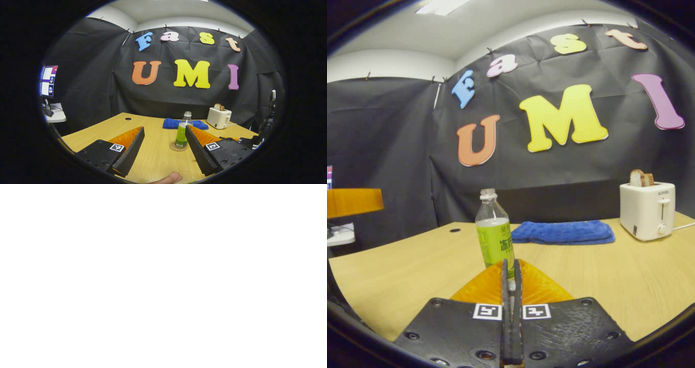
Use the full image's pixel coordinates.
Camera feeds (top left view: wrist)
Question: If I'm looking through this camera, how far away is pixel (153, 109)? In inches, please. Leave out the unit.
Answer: 27.8

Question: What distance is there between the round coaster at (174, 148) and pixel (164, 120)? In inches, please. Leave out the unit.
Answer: 13.3

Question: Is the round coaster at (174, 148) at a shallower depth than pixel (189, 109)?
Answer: yes

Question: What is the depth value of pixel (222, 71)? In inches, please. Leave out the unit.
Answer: 23.8

